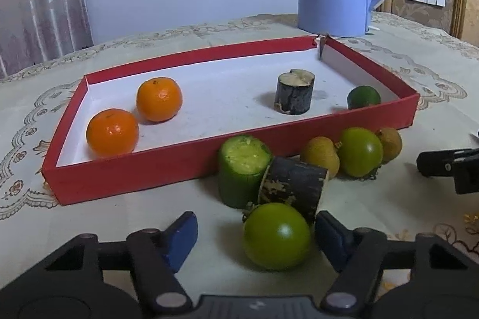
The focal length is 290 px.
Q1. What's the grasp width for the green fruit at pixel (276, 234)? (in cm)
A1. approx. 3.3cm

Q2. Okay, the blue kettle at pixel (337, 1) versus the green fruit at pixel (276, 234): which one's closer to the camera?
A2. the green fruit

Q3. How far does the red tray at pixel (227, 84) lie from the point of view of this shot? (in cm)
A3. approx. 32.0cm

